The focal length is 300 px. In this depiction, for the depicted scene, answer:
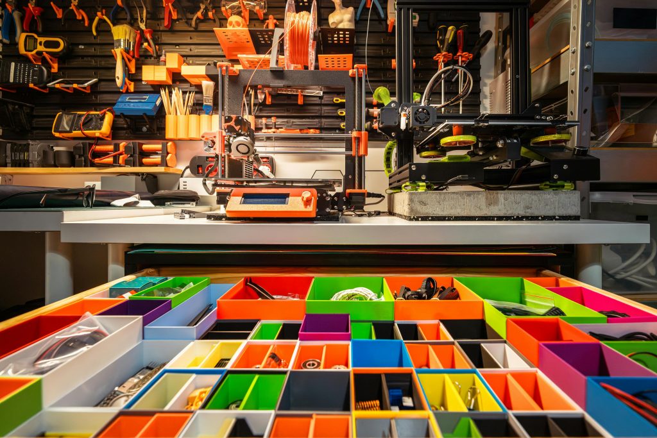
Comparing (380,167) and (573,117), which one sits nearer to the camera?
(573,117)

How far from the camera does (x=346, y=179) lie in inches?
62.5

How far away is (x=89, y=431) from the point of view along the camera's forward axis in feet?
1.53

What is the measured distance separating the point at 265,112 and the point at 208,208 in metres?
1.22

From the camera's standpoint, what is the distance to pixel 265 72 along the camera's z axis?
1465 millimetres

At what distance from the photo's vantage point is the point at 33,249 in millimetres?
1954

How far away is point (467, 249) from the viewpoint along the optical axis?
1037mm

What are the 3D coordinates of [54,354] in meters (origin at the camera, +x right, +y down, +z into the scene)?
(-0.56, 0.28, 0.61)

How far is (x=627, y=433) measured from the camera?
417 millimetres

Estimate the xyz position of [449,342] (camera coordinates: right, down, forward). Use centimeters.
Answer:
(27, 28, 67)

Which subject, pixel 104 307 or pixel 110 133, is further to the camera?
pixel 110 133

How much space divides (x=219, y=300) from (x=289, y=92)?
242 cm

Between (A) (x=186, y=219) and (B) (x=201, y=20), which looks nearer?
(A) (x=186, y=219)

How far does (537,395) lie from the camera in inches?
21.6

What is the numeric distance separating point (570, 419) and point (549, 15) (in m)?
2.62

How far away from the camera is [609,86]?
6.28 ft

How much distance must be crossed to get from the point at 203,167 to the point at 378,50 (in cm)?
207

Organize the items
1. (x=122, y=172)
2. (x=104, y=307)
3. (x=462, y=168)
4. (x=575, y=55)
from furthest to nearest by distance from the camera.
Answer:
(x=122, y=172) → (x=575, y=55) → (x=462, y=168) → (x=104, y=307)

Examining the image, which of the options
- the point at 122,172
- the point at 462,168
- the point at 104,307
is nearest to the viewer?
the point at 104,307

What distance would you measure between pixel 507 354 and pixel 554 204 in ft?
2.33

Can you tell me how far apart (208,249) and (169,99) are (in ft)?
8.55

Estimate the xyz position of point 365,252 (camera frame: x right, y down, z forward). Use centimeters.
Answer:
(13, 12, 104)

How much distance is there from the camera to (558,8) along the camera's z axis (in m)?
1.97
